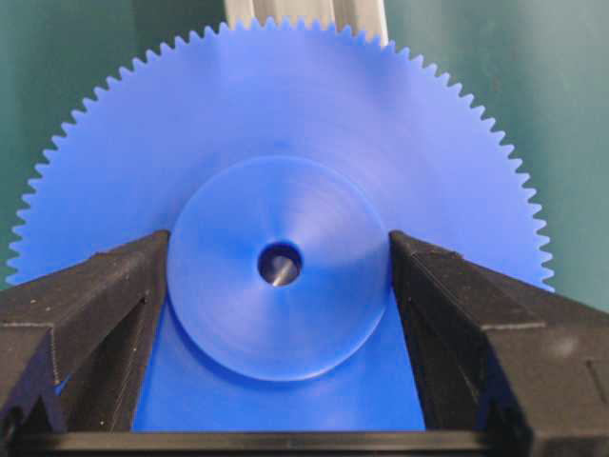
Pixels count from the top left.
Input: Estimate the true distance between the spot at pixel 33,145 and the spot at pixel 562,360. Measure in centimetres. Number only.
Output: 24.5
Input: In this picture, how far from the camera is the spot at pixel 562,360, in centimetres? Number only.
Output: 8.8
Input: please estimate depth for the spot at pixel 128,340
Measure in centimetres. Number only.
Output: 13.8
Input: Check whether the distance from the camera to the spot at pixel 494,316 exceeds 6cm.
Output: yes
